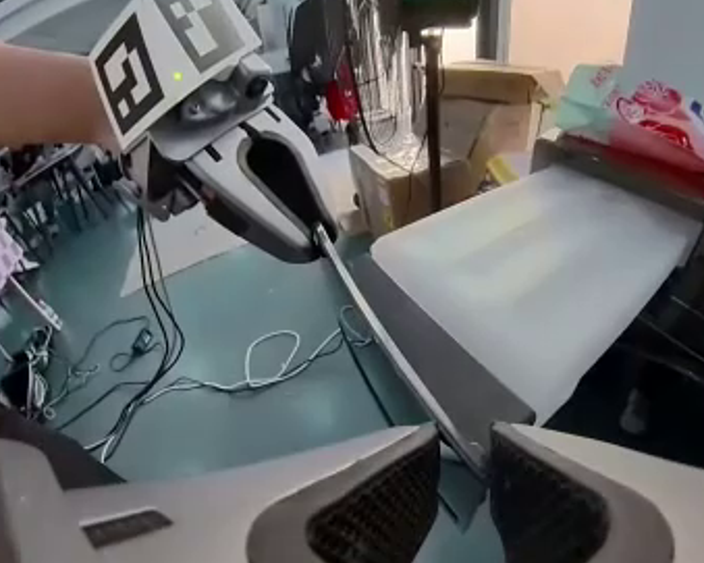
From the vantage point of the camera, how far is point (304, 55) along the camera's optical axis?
2476 mm

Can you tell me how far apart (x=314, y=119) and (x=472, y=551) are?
338.1cm

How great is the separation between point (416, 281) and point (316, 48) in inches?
113.42

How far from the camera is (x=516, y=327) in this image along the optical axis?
14.7cm

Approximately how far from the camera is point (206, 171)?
18.9cm

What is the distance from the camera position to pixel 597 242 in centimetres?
19.2

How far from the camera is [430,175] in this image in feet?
2.927

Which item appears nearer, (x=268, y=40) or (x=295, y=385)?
(x=295, y=385)

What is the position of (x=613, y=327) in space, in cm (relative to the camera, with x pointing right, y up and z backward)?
(15.3, -3.0, -14.3)

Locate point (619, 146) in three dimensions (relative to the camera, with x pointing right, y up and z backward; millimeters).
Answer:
(255, 141, -219)

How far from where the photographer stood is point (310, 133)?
10.321 ft

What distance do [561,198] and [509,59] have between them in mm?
1655

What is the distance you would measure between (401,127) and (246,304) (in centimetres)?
113.3

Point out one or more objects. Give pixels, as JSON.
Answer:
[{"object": "bar", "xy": [391, 347]}]

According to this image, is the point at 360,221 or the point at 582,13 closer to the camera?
the point at 582,13

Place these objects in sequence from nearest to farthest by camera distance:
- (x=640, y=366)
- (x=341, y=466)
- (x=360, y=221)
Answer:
(x=341, y=466), (x=640, y=366), (x=360, y=221)

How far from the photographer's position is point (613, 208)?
21.3 centimetres

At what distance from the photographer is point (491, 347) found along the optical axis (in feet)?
0.460
